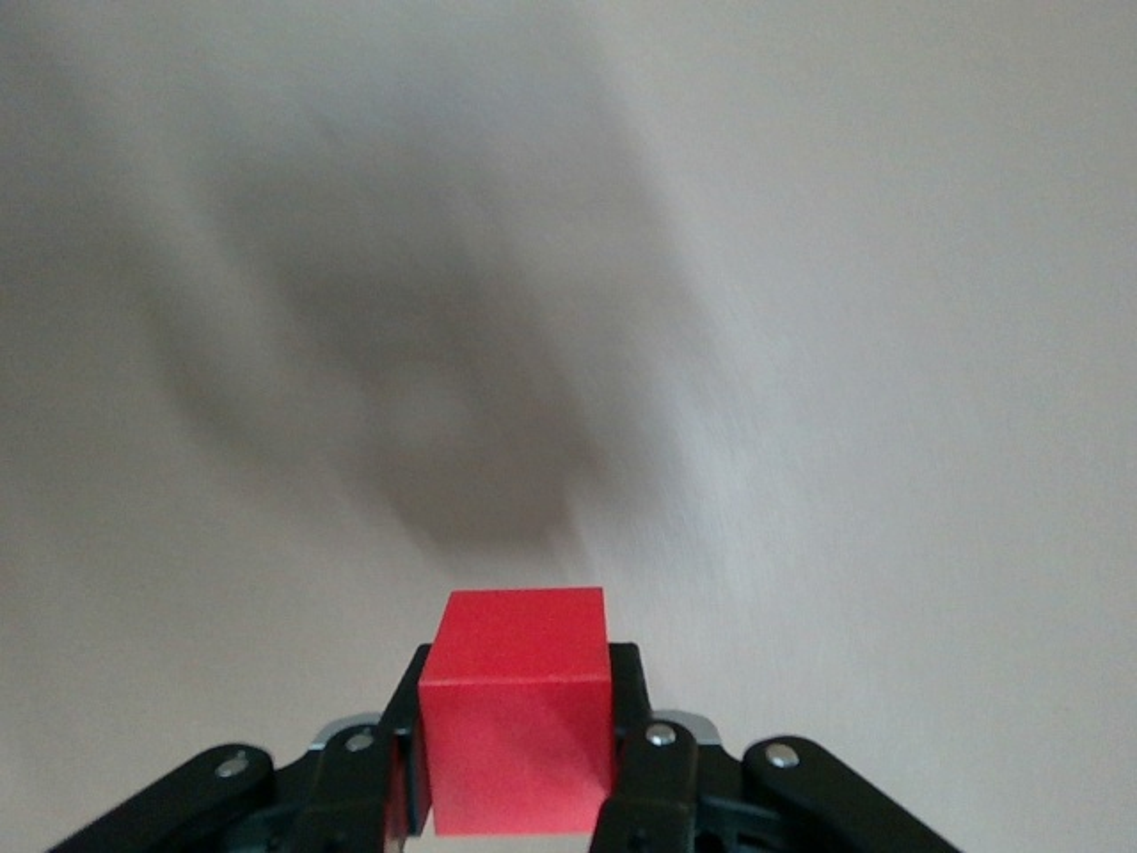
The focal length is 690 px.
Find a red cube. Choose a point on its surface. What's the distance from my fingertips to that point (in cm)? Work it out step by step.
Where the fingertips would meet: pixel (527, 679), depth ≈ 16.4 cm
Red cube: pixel (523, 729), depth ≈ 12.3 cm
Forward = object depth - fingertip depth = 12.3 - 16.4 = -4.1 cm
Right of the fingertips ≈ 0.2 cm
Down from the fingertips ≈ -0.6 cm
Distance = √(forward² + right² + down²) = √((-4.1)² + 0.2² + (-0.6)²) = 4.1 cm
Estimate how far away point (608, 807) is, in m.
0.091
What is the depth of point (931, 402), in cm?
20.4
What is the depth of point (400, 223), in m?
0.198
